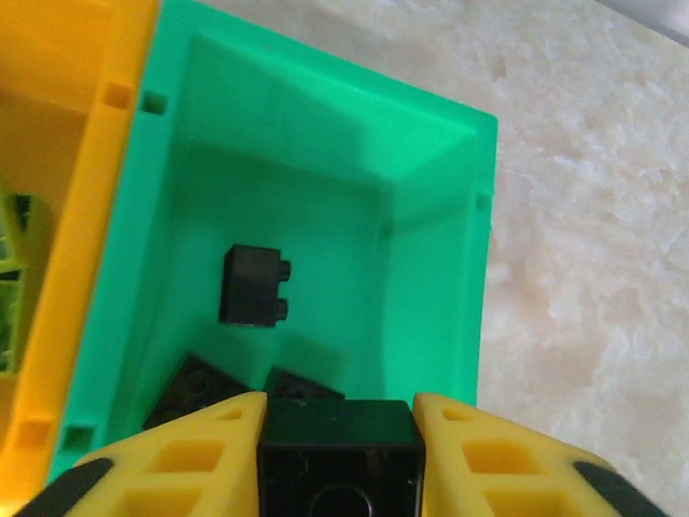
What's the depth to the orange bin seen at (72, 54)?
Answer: Approx. 13.9 centimeters.
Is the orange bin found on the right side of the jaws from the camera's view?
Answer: No.
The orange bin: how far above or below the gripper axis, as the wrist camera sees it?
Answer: Up 7.3 centimeters.
